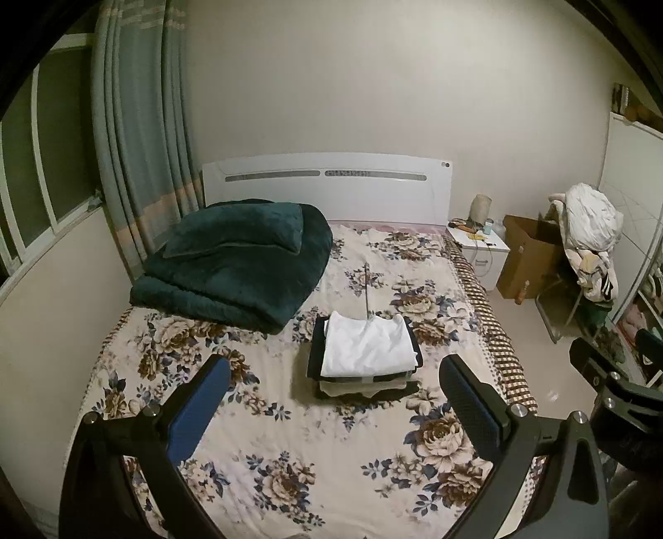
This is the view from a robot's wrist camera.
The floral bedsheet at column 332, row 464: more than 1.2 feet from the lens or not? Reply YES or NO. YES
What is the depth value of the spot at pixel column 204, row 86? 4.1 feet
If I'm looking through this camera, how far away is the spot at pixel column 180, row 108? 4.3 feet
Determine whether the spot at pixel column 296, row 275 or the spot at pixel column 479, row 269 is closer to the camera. The spot at pixel column 296, row 275
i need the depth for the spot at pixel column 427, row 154 5.0 feet
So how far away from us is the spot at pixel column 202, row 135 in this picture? 4.9 feet
